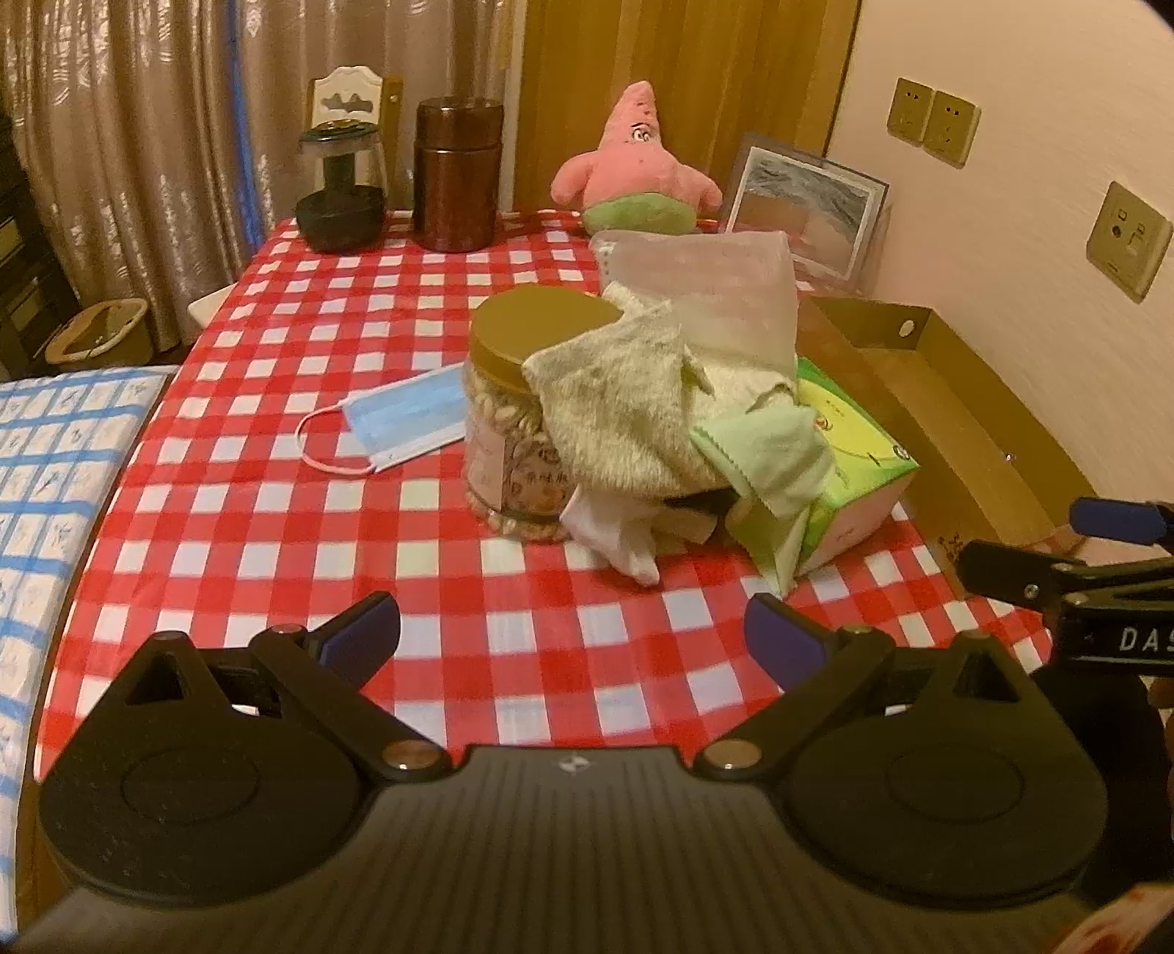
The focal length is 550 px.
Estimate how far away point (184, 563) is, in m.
0.30
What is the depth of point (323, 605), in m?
0.30
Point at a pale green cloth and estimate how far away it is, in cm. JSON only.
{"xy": [772, 452], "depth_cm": 28.1}
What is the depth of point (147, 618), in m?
0.27
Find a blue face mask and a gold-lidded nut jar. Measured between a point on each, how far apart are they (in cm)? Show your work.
Blue face mask: at (409, 419), depth: about 42.1 cm
Gold-lidded nut jar: at (519, 488), depth: about 32.2 cm
Gap across the image: about 11.0 cm
Depth gap = 42.1 - 32.2 = 9.9 cm
Straight-line distance = sqrt(gap across the image^2 + depth gap^2) = sqrt(11.0^2 + 9.9^2) = 14.8 cm
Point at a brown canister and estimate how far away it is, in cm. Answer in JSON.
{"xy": [458, 133], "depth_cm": 54.8}
